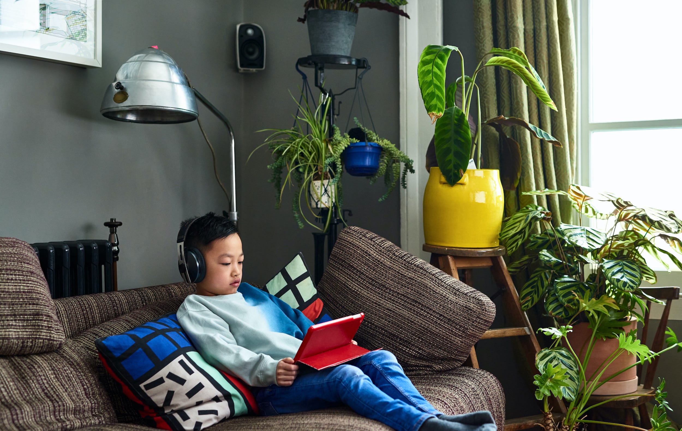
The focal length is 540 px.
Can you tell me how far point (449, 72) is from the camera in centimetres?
245

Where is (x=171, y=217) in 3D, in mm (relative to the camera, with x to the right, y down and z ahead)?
(-760, 7, 2443)

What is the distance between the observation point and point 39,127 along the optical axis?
1924 millimetres

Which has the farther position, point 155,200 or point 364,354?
point 155,200

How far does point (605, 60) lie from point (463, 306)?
1443 millimetres

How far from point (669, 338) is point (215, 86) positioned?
7.09ft

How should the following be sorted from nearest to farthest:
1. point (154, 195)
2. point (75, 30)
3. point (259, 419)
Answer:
point (259, 419), point (75, 30), point (154, 195)

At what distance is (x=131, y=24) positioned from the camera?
2244 mm

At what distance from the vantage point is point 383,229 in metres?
2.57

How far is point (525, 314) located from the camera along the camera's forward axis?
1938 millimetres

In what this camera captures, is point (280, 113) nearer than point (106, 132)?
No

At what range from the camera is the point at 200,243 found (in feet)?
5.06

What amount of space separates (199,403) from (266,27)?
206 cm

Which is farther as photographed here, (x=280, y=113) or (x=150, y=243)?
(x=280, y=113)

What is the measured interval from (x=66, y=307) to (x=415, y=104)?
1.62 metres

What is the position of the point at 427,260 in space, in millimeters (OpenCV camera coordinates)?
(391, 205, 2459)

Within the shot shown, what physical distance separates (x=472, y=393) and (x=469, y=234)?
0.58 metres

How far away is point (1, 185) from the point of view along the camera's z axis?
183 cm

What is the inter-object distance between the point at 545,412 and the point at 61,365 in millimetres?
1407

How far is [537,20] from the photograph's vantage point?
2201mm

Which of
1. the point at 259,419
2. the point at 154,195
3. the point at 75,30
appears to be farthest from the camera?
the point at 154,195

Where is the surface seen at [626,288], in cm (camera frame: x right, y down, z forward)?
(86, 22, 164)

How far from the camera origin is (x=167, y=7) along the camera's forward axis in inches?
95.3
